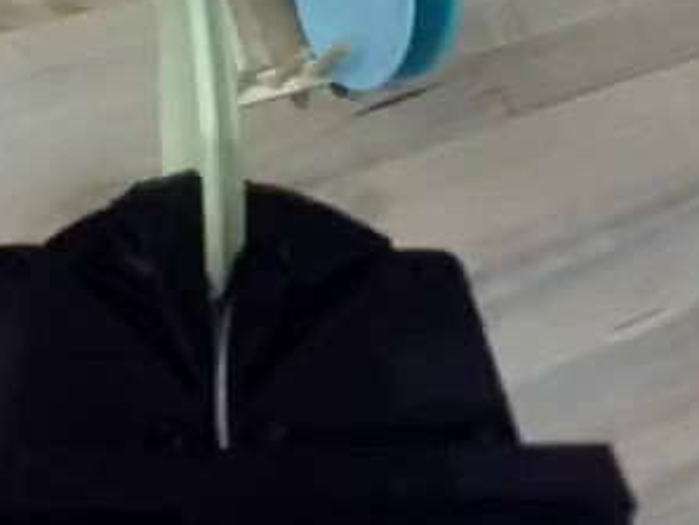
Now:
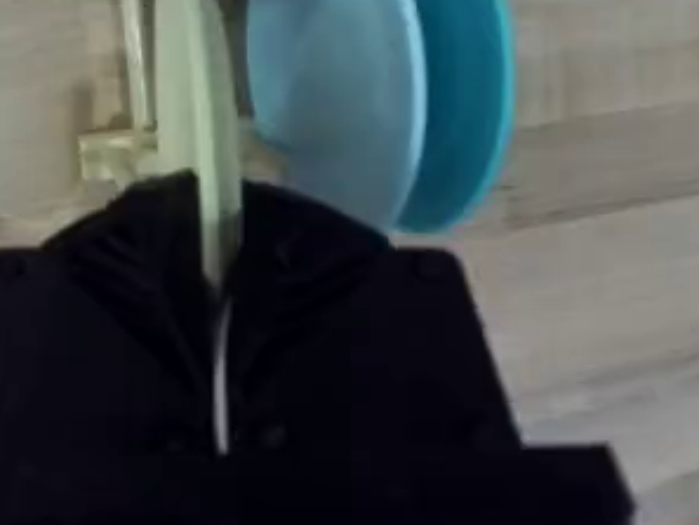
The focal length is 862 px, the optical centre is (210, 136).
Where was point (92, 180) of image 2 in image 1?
hidden
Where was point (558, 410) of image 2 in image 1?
[590, 252]
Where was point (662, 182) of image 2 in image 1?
[607, 72]
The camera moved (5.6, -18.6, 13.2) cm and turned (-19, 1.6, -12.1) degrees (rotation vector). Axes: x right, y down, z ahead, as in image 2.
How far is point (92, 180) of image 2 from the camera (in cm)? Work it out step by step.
In image 1: hidden, so can't triangulate
Depth: about 33.2 cm
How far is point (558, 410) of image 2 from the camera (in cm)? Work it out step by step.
In image 1: (590, 252)
Lens distortion: small
Without the rotation = (590, 252) rotated by (19, -1.6, 12.1) degrees = (558, 40)
Disparity in y = 40 - 410 = -370 px
Pixels from centre = 40 - 136 = -96 px
Depth = (focal length * move down - pixels from centre * move ahead) / disparity = (862 * (-18.6) - (-96) * 13.2) / (-370) = (-16033.2 - (-1267.2)) / (-370) = -14766 / (-370) = 39.9 cm
